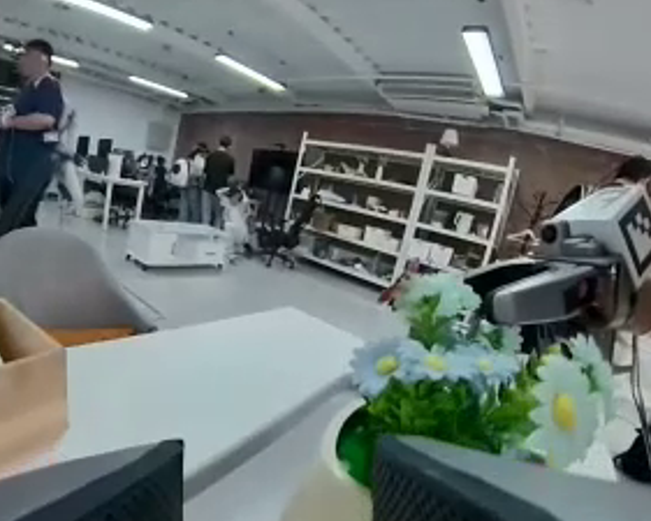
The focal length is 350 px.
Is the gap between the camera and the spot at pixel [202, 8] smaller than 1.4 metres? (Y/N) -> N
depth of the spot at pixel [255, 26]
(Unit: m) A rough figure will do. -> It's 3.67 metres away.
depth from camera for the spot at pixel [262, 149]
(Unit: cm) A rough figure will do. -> 526 centimetres.
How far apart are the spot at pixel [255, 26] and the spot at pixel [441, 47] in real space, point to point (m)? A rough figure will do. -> About 2.11 metres.
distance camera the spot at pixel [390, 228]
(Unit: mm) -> Depth: 4742 millimetres.
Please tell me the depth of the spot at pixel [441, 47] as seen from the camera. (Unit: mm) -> Estimated at 3422 millimetres.
